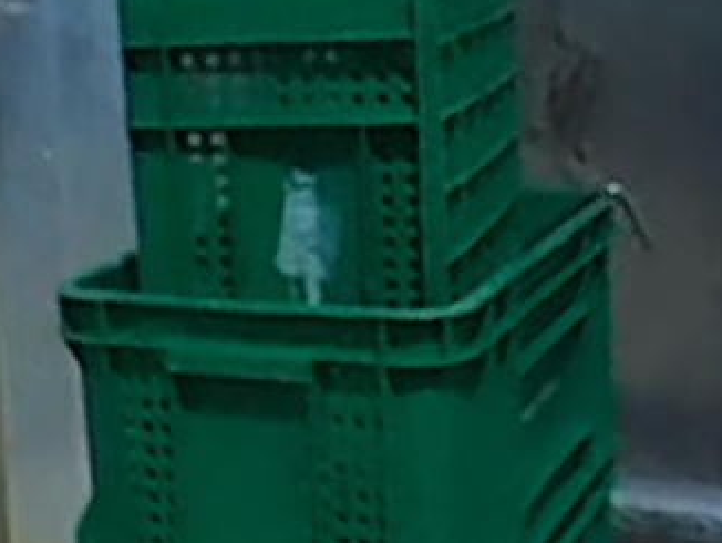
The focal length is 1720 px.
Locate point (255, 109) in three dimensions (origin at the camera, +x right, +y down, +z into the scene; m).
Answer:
(-0.090, -0.138, 1.463)

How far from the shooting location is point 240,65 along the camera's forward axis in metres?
1.46

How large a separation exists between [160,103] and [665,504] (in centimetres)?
129.0

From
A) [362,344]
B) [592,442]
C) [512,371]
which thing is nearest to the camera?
[362,344]

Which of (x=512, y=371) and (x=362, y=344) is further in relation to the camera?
(x=512, y=371)

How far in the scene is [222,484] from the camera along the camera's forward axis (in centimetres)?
143.1

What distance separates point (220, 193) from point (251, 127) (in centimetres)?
6.4

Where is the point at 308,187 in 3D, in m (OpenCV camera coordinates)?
(-0.044, -0.071, 1.445)

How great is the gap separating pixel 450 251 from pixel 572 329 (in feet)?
0.76

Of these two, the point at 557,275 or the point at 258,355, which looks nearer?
the point at 258,355

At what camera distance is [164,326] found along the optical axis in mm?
1417

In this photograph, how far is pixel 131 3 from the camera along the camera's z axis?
4.837 ft

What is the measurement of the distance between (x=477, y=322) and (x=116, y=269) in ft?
1.14

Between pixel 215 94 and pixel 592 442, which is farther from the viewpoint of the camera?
pixel 592 442

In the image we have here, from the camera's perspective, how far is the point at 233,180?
1.47 metres

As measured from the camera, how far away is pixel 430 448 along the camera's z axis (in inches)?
53.10

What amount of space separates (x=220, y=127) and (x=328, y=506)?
0.34 meters

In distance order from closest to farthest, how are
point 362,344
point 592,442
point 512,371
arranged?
point 362,344
point 512,371
point 592,442

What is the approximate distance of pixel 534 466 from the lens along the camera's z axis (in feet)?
4.93

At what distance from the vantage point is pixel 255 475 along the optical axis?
4.650 feet

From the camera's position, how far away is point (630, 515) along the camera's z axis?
2573 millimetres

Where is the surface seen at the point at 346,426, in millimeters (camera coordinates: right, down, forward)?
(-11, 123, 1360)

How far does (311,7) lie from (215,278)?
0.815ft
